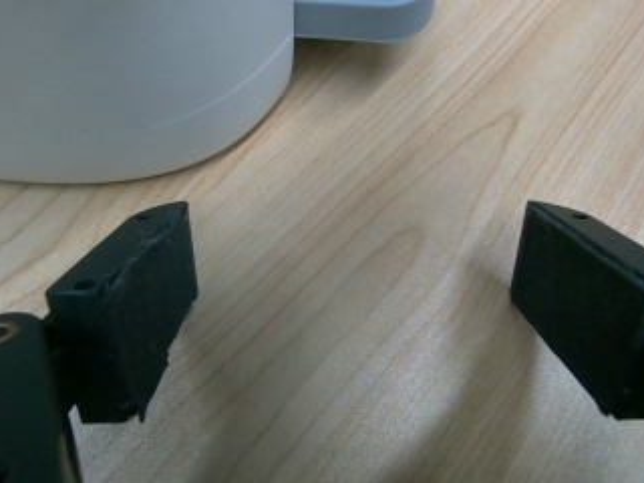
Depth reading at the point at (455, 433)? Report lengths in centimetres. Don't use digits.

Nine centimetres.

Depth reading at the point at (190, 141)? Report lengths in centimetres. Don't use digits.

Eleven centimetres.

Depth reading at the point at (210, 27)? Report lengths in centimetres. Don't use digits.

Nine centimetres.

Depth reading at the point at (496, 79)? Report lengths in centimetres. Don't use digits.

Thirteen centimetres.

